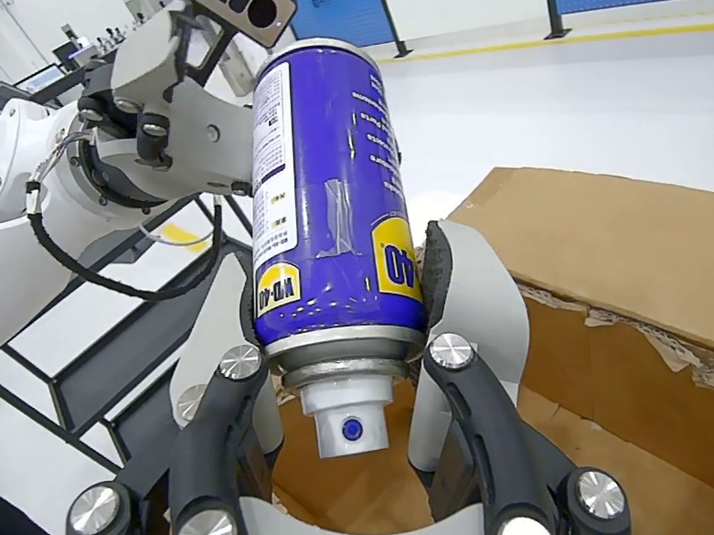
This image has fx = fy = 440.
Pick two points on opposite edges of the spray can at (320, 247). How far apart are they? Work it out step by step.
True size ≈ 3.9 cm
Opposite edges: (253, 259), (409, 233)
Apparent size = √((409 − 253)² + (259 − 233)²) = 158 px
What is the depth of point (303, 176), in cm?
10.6
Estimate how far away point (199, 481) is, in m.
0.067
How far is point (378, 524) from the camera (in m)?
0.386
